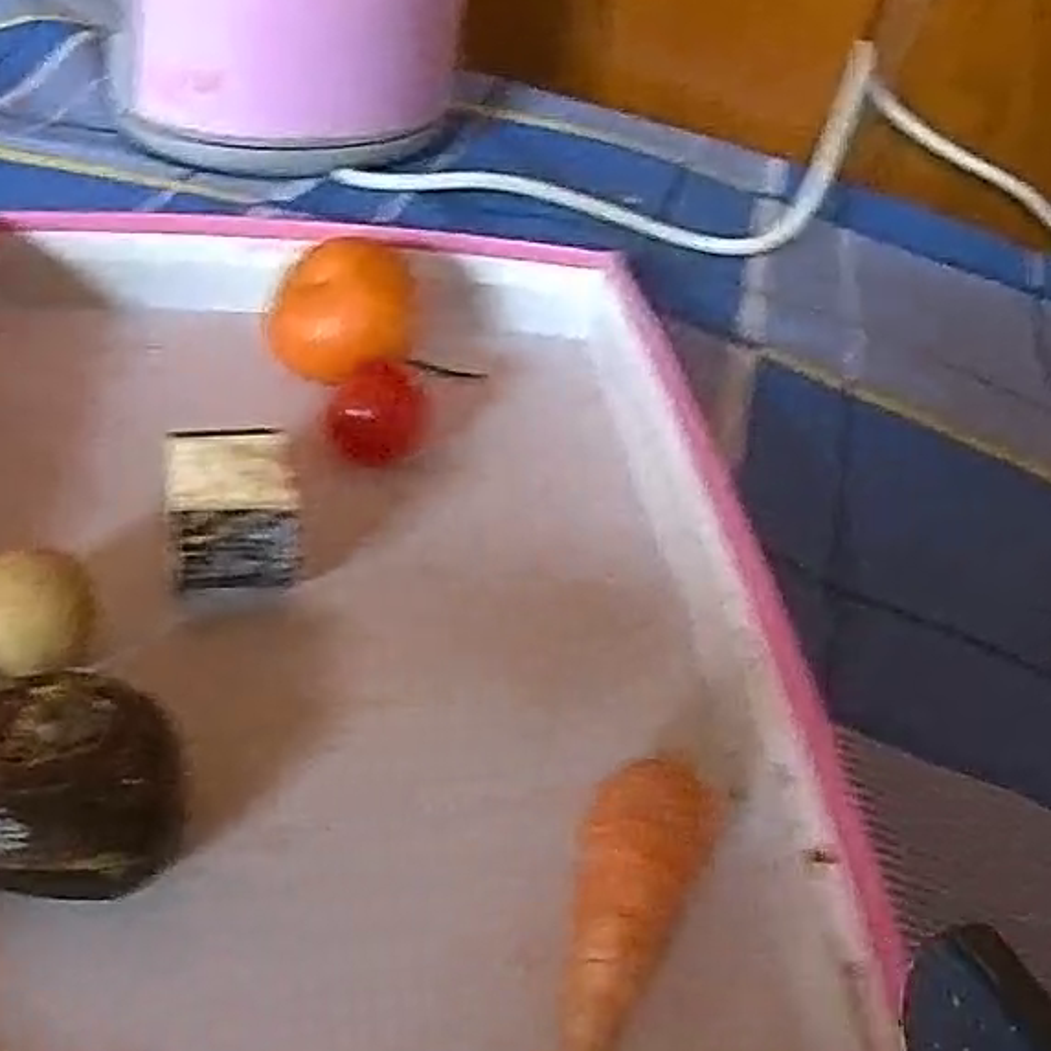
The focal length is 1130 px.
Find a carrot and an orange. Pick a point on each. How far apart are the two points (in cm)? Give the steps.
Carrot: at (631, 888), depth ≈ 17.4 cm
Orange: at (342, 302), depth ≈ 27.4 cm
Difference across the image ≈ 13.1 cm
Depth difference = 27.4 − 17.4 = 10.0 cm
Total distance = √(difference across the image² + depth difference²) = √(13.1² + 10.0²) = 16.5 cm
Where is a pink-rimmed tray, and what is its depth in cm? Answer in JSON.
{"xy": [779, 638], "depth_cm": 20.7}
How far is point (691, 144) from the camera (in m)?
0.486
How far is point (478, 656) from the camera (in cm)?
22.9
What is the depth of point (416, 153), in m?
0.421
